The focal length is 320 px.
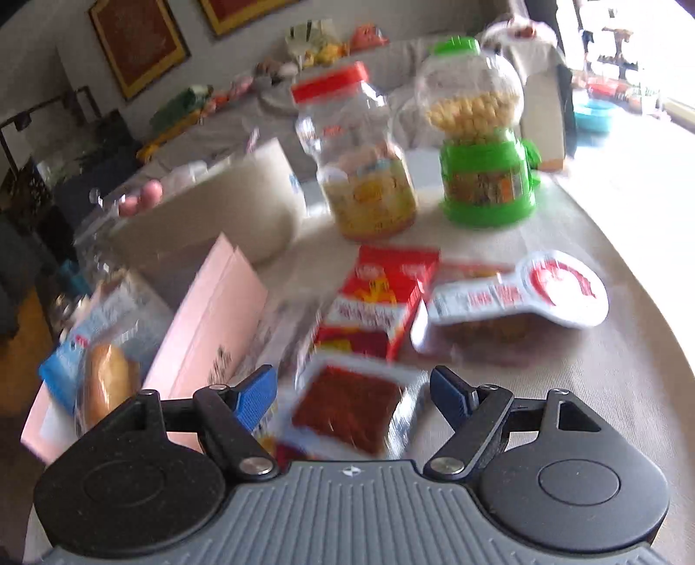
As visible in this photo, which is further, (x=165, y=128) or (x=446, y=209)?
(x=165, y=128)

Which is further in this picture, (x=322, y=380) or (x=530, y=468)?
(x=322, y=380)

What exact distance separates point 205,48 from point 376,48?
1163 mm

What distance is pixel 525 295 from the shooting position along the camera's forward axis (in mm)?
154

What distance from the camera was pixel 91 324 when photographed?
0.220 m

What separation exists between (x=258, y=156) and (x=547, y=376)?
0.279m

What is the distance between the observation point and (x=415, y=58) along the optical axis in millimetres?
1437

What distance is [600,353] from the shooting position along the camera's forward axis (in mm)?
134

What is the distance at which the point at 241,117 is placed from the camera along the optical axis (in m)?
1.702

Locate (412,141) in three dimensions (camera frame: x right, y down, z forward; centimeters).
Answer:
(24.6, -62.5, 120.6)

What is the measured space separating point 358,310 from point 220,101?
2.126 metres

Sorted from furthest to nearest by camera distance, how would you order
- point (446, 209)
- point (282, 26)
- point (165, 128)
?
point (165, 128), point (282, 26), point (446, 209)

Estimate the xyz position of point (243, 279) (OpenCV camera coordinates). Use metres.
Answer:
(-0.082, -0.011, 0.233)

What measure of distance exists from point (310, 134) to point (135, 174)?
2176 mm

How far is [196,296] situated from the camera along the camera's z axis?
18.2 cm

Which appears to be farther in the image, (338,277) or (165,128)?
(165,128)

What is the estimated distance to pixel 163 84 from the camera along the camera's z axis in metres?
1.682

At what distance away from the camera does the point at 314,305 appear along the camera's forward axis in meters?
0.231

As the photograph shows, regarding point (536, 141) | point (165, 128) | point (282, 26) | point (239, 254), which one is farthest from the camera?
point (165, 128)

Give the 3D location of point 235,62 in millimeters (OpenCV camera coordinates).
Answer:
(-776, -1525, 1626)

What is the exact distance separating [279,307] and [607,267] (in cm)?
24.1

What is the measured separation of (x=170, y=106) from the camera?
1.634 meters

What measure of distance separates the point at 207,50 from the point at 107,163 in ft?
3.432
